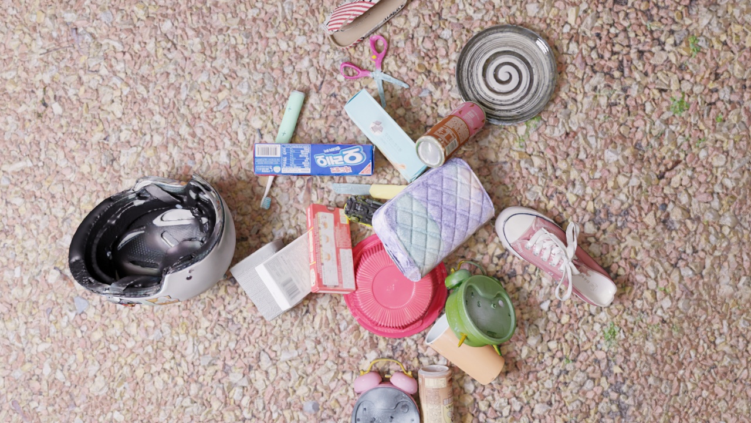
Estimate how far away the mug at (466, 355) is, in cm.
92.8
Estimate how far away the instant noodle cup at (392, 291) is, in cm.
94.1
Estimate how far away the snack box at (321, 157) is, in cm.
94.2
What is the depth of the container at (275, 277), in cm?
94.5
